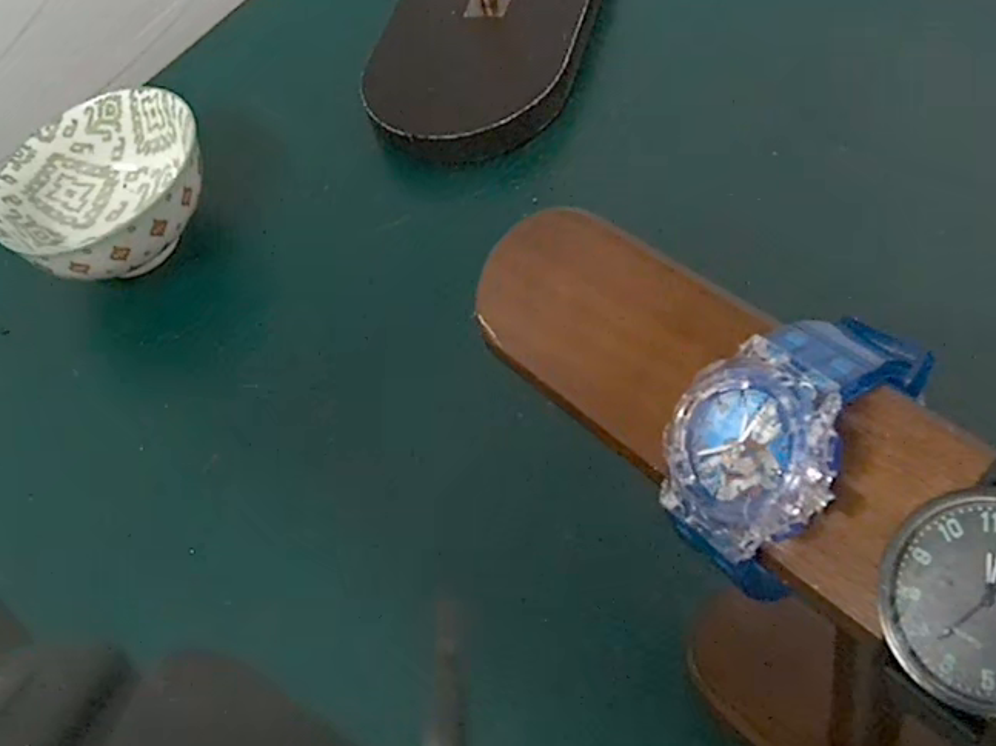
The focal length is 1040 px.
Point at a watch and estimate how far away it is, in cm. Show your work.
Position in the image: (748, 443)
Edge pixels: (698, 546), (852, 320)
Apparent size = √((852 - 698)² + (546 - 320)²) = 273 px
Physical size ≈ 6.3 cm
Distance = focal length · physical size / apparent size = 1040 · 6.3 / 273 = 24.0 cm
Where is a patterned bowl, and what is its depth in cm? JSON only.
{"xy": [82, 186], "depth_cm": 59.4}
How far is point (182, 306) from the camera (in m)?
0.558
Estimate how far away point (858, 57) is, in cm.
53.6
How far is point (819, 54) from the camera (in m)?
0.546
